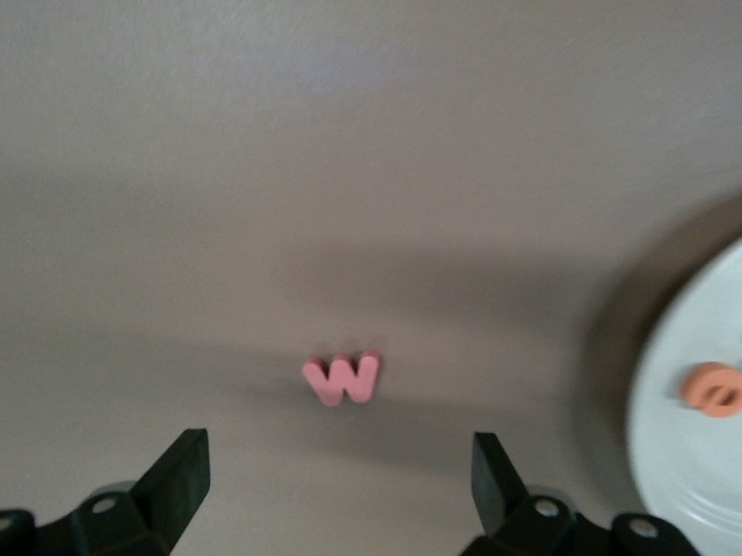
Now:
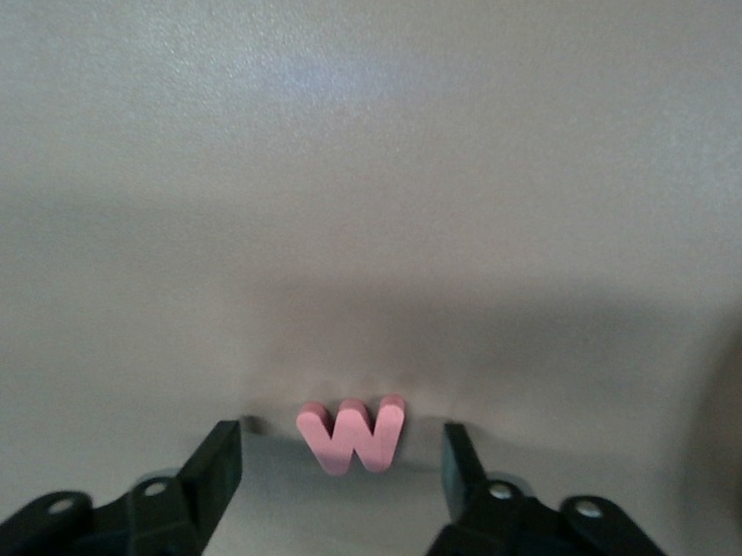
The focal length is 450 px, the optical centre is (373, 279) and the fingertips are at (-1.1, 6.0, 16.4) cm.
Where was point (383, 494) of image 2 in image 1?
[365, 416]
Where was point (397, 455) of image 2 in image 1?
[375, 390]
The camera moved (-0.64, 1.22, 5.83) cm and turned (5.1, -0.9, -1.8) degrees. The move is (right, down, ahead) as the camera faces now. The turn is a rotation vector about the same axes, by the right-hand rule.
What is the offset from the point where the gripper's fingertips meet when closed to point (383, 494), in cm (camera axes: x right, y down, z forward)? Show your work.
Match in image 1: (365, 416)
Lens distortion: small
Corrected for the turn = (365, 416) rotated by (-5.1, 0.9, 1.8) degrees = (367, 461)
Disparity in y = 461 − 494 = -33 px
Pixels from centre = 461 − 279 = 182 px
Depth = (focal length × move down − pixels from centre × move ahead) ÷ disparity = (450 × 1.22 − 182 × 5.83) ÷ (-33) = (549 − 1061.06) ÷ (-33) = -512.06 ÷ (-33) = 15.5 cm
Right of the camera = (x − centre x) × depth ÷ focal length = (383 − 373) × 15.5 ÷ 450 = 0.3 cm
Down from the camera = (y − centre y) × depth ÷ focal length = (494 − 279) × 15.5 ÷ 450 = 7.4 cm
From the fingertips = (right, down, depth) − fingertips = (0.3, 7.4, 15.5) − (-1.1, 6.0, 16.4) = (1.4, 1.4, -0.9) cm
Between the fingers? maybe
